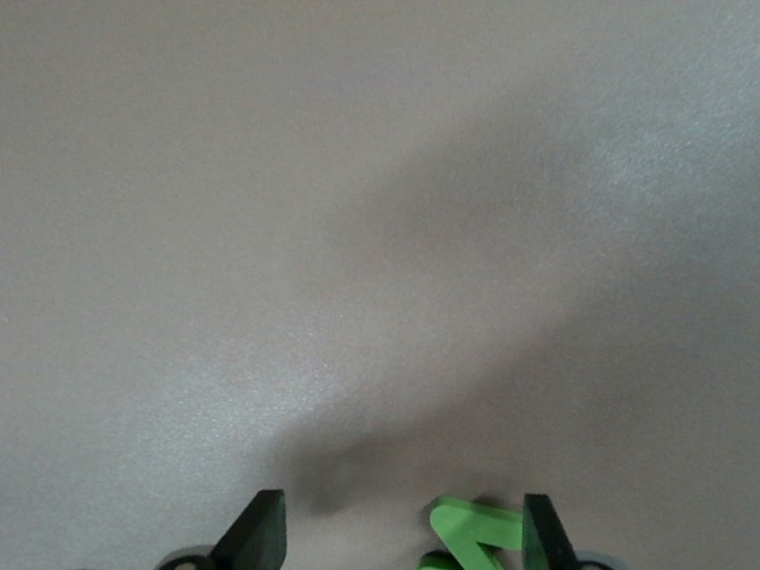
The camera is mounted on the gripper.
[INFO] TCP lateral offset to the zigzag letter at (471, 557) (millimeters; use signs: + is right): 22
